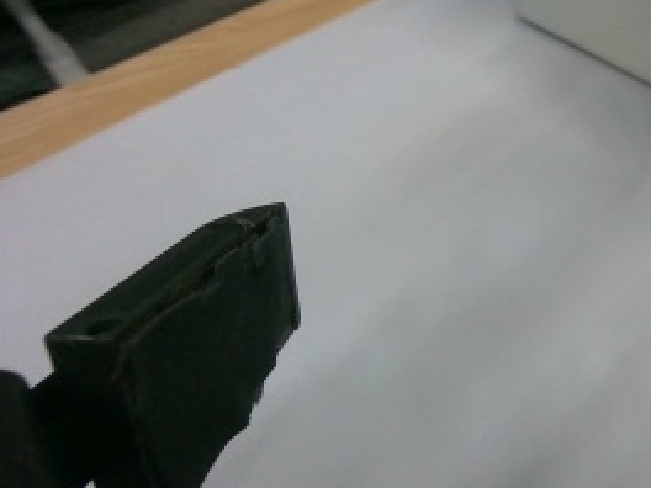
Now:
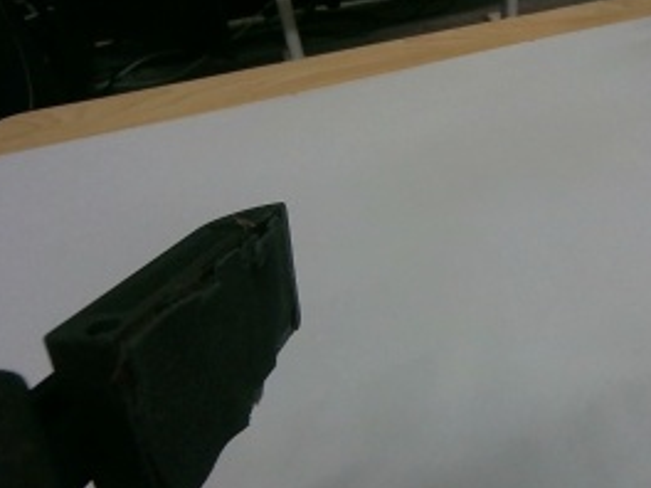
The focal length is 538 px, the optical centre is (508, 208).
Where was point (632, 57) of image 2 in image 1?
[368, 66]
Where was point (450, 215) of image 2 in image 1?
hidden
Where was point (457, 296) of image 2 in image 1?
out of view
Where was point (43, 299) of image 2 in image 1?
out of view
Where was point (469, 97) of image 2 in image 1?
[137, 191]
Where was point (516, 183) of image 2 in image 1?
hidden
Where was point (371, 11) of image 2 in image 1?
out of view
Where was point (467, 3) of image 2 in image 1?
out of view
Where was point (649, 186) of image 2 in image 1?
[376, 291]
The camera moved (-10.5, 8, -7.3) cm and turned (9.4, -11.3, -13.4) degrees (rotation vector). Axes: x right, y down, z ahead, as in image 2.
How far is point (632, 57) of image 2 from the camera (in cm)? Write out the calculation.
In image 1: (368, 66)
Lens distortion: small
Without the rotation = (368, 66) rotated by (-9.4, 11.3, 13.4) degrees = (503, 144)
Shift in x = 503 - 632 = -129 px
Pixels from centre = 503 - 508 = -5 px
Depth = (focal length · move right - pixels from centre · move ahead) / shift = (538 · (-10.5) - (-5) · (-7.3)) / (-129) = (-5649 - 36.5) / (-129) = -5685.5 / (-129) = 44.1 cm
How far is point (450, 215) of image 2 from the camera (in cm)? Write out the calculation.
In image 1: hidden, so can't triangulate
Estimated depth ≈ 28.6 cm
